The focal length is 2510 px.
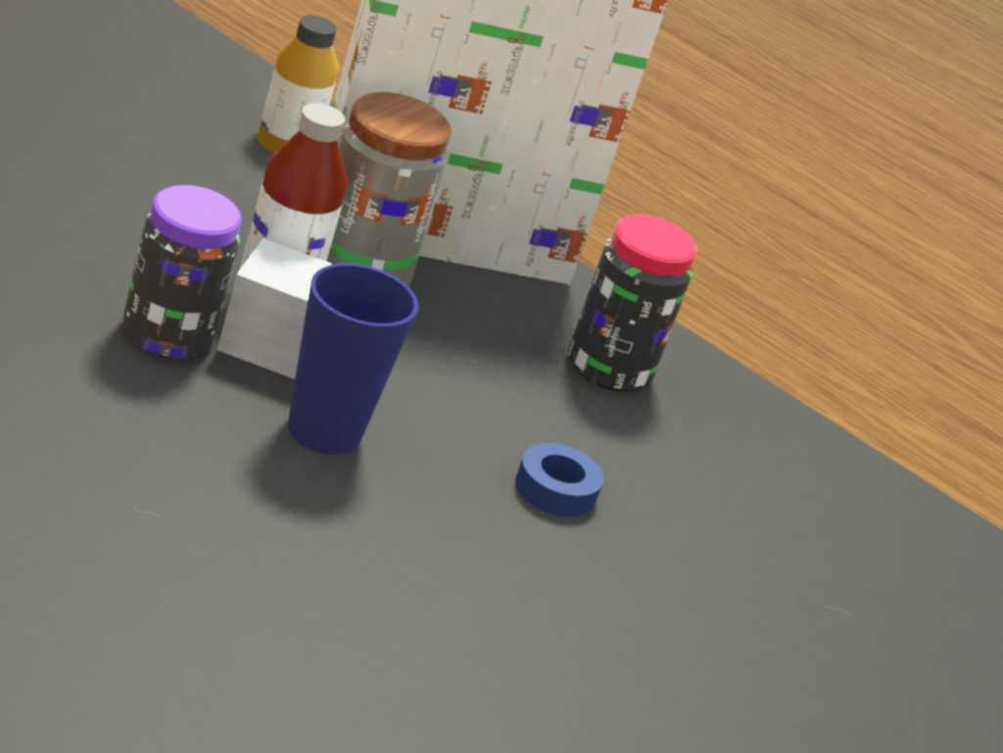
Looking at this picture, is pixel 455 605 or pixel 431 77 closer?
pixel 455 605

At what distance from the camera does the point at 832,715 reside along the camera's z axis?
1.608 m

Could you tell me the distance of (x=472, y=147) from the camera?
6.197 feet

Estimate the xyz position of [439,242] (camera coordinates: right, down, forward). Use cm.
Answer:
(-4.8, -10.3, 193.4)

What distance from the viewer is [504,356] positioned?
73.00 inches

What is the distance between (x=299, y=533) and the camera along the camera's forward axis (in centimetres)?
160.9

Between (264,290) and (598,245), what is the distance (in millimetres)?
2037

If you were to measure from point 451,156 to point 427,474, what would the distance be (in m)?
0.299

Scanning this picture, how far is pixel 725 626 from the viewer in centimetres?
165.5

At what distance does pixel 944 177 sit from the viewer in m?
4.263

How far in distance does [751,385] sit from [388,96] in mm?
357

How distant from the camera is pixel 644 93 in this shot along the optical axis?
4.208 metres

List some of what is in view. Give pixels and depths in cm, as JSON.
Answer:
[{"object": "bottle", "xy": [303, 187], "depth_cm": 174.7}]

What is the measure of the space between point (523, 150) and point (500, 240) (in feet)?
0.264

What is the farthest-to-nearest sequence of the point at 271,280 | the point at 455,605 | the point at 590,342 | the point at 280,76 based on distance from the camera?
the point at 280,76
the point at 590,342
the point at 271,280
the point at 455,605

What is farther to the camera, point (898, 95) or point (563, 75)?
point (898, 95)

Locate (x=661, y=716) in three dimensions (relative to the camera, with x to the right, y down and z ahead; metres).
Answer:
(0.099, 0.211, 1.559)

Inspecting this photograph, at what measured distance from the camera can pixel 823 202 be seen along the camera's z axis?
13.314 feet
